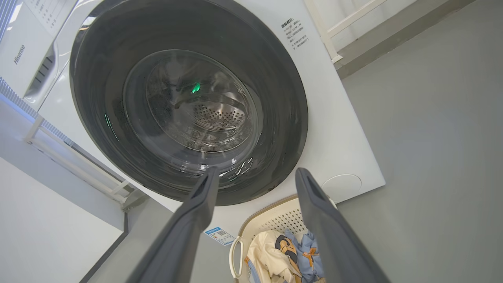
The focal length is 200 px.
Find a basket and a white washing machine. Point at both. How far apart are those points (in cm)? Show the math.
Basket: pixel (278, 217), depth ≈ 55.4 cm
White washing machine: pixel (187, 85), depth ≈ 41.1 cm
Difference in the image plane ≈ 39.3 cm
Depth difference = 55.4 - 41.1 = 14.3 cm
Total distance = √(difference in the image plane² + depth difference²) = √(39.3² + 14.3²) = 41.8 cm
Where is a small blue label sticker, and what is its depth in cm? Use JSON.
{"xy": [215, 233], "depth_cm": 64.9}
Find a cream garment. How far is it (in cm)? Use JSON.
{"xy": [275, 270], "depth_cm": 43.7}
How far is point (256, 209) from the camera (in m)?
0.570
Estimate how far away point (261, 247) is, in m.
0.488
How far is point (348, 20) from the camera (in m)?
1.003
